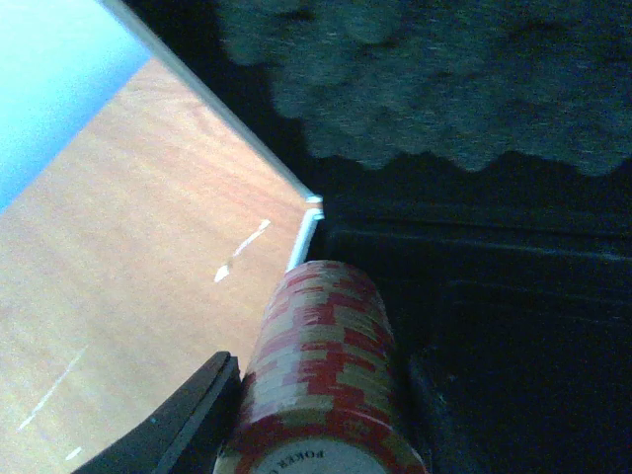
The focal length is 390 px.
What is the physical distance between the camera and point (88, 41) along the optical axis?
356 mm

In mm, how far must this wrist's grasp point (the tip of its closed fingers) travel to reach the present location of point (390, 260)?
55

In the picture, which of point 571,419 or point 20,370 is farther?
point 20,370

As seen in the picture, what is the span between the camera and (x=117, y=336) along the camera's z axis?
205 millimetres

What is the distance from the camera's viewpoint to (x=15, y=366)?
0.721 ft

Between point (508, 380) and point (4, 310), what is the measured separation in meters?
0.291

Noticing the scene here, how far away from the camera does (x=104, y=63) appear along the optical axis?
37.4 centimetres

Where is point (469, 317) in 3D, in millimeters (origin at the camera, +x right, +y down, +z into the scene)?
(53, 28, 133)

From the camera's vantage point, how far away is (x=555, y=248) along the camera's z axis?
4.40 inches

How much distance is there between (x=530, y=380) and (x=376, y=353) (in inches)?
2.85

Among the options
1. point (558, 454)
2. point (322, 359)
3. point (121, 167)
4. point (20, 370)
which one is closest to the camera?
point (322, 359)

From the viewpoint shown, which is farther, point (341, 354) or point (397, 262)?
point (397, 262)

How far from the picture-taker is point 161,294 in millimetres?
208

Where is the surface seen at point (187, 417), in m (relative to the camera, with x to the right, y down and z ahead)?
(-0.021, 0.029, 0.061)

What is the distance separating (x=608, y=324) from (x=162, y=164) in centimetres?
25.6

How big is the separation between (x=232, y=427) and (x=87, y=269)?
8.80 inches

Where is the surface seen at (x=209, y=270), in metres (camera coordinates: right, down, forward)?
(-0.057, 0.018, 0.205)

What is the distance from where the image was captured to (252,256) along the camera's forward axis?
7.86 inches

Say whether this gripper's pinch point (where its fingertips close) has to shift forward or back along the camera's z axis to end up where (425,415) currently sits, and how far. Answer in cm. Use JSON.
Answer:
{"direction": "back", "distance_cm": 3.2}

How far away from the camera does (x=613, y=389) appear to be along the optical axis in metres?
0.115

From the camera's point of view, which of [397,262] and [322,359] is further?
[397,262]

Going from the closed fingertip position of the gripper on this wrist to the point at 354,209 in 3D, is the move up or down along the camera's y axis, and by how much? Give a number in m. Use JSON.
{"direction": "up", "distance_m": 0.043}

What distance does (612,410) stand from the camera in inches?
4.46

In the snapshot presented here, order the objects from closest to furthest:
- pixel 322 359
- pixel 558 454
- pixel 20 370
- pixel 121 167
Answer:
1. pixel 322 359
2. pixel 558 454
3. pixel 20 370
4. pixel 121 167

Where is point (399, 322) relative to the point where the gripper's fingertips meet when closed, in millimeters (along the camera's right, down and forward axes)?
(29, -3, 43)

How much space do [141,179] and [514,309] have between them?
23.9 centimetres

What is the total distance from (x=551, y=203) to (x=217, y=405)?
107 mm
